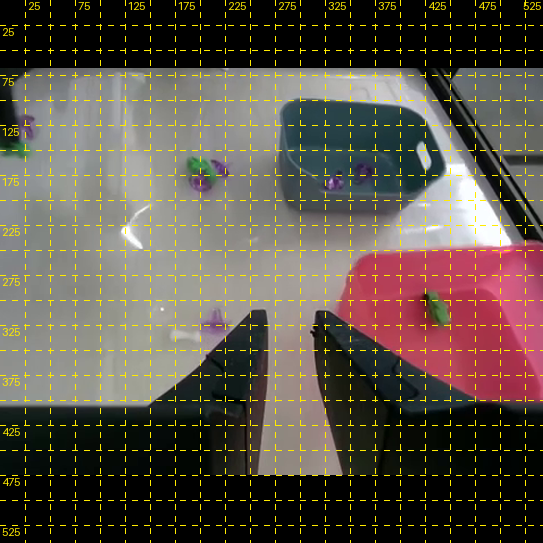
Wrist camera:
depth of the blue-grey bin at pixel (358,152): 41.7 centimetres
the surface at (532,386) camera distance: 31.5 centimetres
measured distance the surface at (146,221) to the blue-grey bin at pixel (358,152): 24.4 centimetres
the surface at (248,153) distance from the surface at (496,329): 29.9 centimetres
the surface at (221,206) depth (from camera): 35.8 centimetres
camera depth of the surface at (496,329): 33.8 centimetres
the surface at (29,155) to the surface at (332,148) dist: 30.9 centimetres
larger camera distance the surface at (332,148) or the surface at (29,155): the surface at (332,148)
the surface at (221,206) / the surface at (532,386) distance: 31.8 centimetres
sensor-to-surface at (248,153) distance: 39.9 centimetres
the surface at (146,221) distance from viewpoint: 33.5 centimetres
